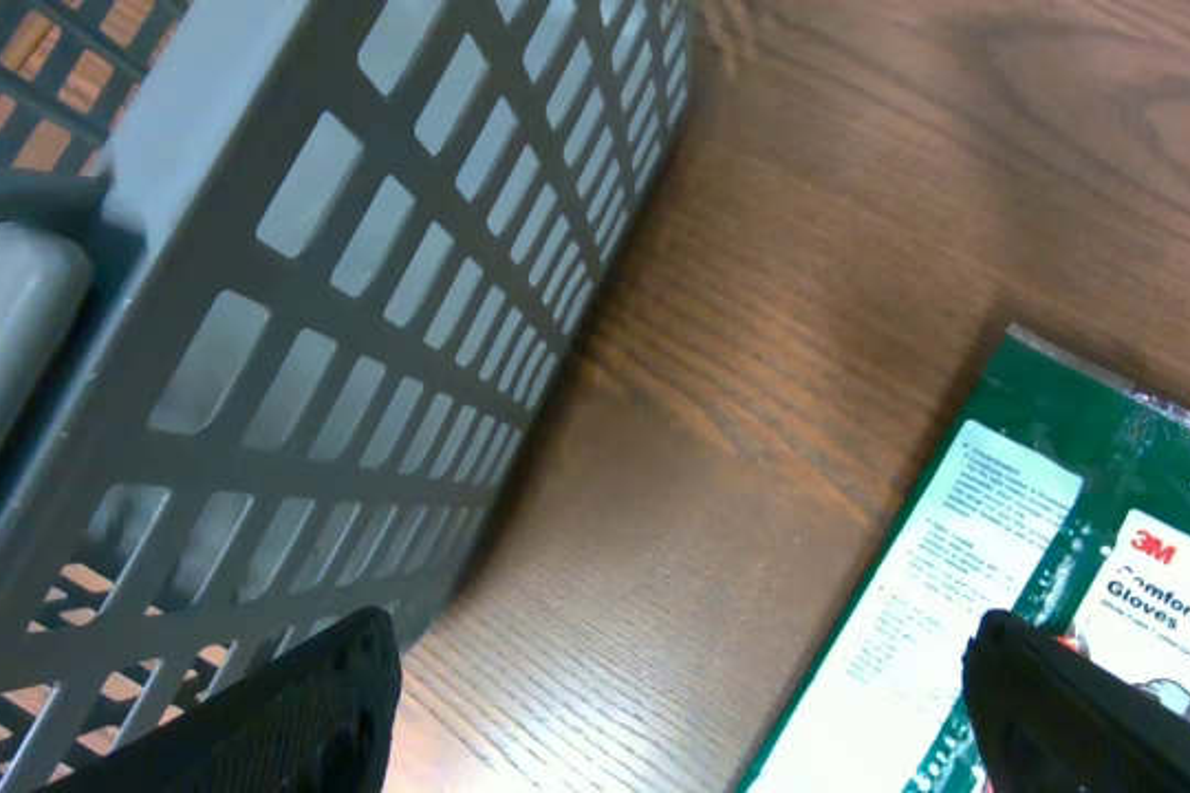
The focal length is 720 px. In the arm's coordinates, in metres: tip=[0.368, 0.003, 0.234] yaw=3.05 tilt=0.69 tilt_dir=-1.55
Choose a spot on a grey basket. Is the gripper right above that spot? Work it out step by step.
Grey basket: pixel (384, 157)
Spot straight below the gripper: (722, 590)
Gap right in the picture ≈ -0.066 m
Gap up in the picture ≈ 0.096 m
Picture right, in the arm's axes = (cos(yaw), sin(yaw)) = (cos(3.05), sin(3.05)) = (-0.996, 0.091)
Picture up, in the arm's axes = (-sin(yaw), cos(yaw)) = (-0.091, -0.996)
Move = gap right × picture right + gap up × picture up = -0.066 × (-0.996, 0.091) + 0.096 × (-0.091, -0.996) = (0.057, -0.102) m
Goal = tip + move = (0.368, 0.003) + (0.057, -0.102) = (0.425, -0.099) m
Distance to move = √(0.057² + (-0.102)²) = 0.117 m
Lined up (within 0.02 m)? 0.117 ≥ 0.02, so no
